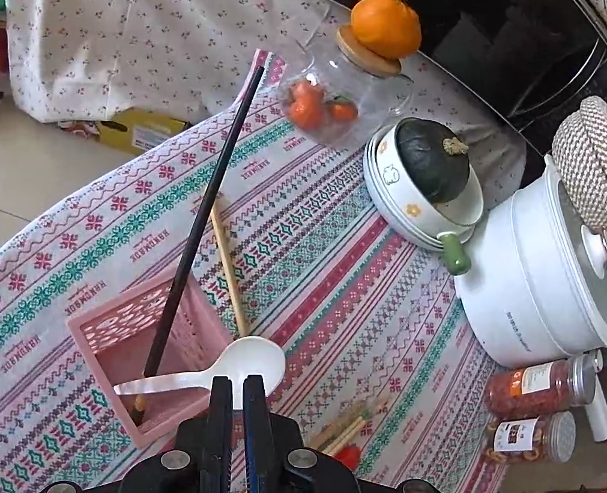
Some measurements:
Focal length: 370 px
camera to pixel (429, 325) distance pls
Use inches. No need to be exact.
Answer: 16 in
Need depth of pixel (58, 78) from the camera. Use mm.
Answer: 485 mm
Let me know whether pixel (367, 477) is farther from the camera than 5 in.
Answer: yes
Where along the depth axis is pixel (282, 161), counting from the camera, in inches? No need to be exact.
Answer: 16 in
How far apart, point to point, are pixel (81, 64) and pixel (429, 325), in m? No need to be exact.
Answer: 0.65 m
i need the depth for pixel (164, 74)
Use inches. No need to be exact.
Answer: 23 in
